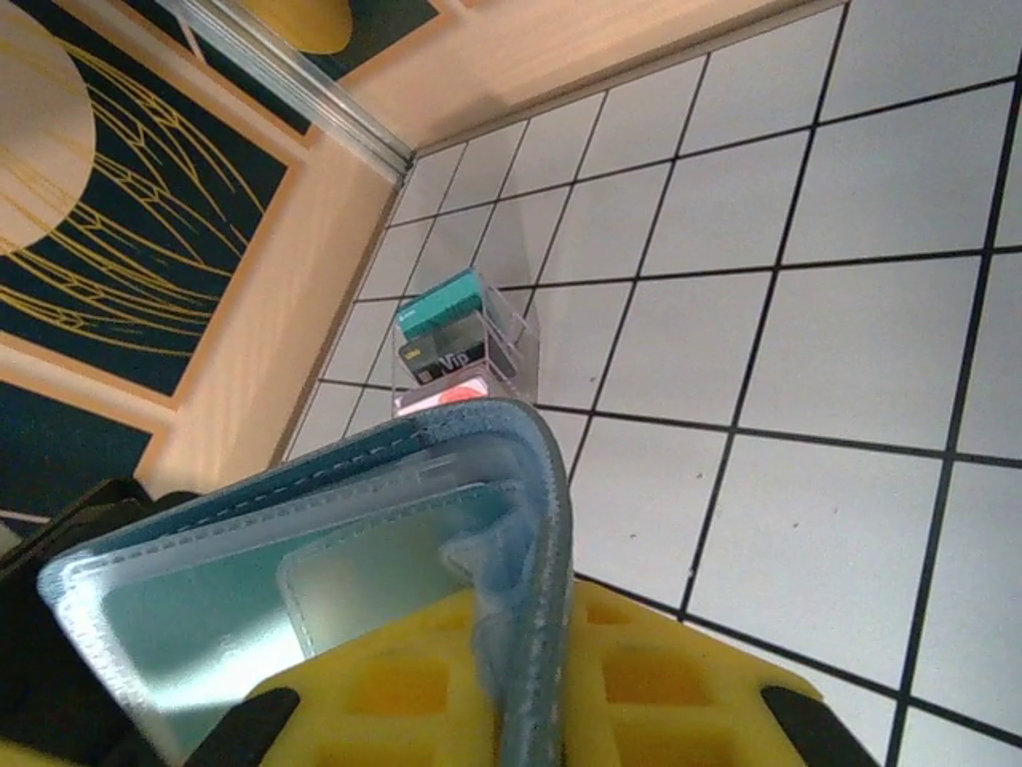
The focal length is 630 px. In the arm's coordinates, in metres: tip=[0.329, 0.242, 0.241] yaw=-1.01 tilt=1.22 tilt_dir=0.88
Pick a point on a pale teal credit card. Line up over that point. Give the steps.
Pale teal credit card: at (376, 582)
Going straight down, the gripper lands at: (926, 757)
Error right in the image ≈ -0.042 m
Error up in the image ≈ 0.018 m
Image right, in the arm's axes = (cos(yaw), sin(yaw)) = (cos(-1.01), sin(-1.01)) = (0.532, -0.847)
Image up, in the arm's axes = (-sin(yaw), cos(yaw)) = (0.847, 0.532)
Move = error right × image right + error up × image up = -0.042 × (0.532, -0.847) + 0.018 × (0.847, 0.532) = (-0.007, 0.045) m
Goal = tip + move = (0.329, 0.242) + (-0.007, 0.045) = (0.322, 0.287) m
Length of the move = √((-0.007)² + 0.045²) = 0.046 m
Already lined up (within 0.02 m)? 0.046 ≥ 0.02, so no
